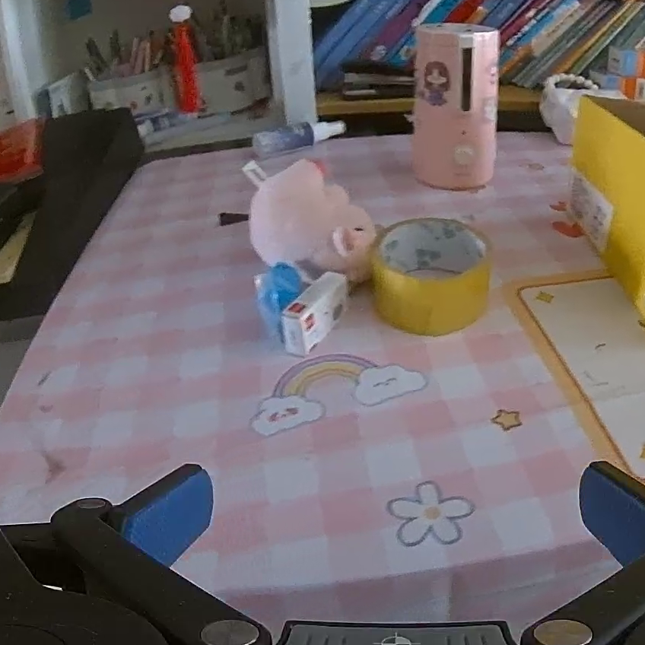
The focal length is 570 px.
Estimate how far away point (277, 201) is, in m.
0.394
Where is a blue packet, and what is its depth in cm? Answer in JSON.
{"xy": [274, 284], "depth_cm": 35.6}
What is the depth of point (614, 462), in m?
0.285
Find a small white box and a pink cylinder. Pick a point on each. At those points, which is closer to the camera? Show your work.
Small white box: pixel (313, 311), depth ≈ 35.2 cm
Pink cylinder: pixel (455, 107), depth ≈ 50.9 cm
Comparison: 35.2 < 50.9
Answer: small white box
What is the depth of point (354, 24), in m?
0.695
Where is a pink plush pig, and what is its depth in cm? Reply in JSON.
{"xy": [305, 220], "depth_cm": 38.8}
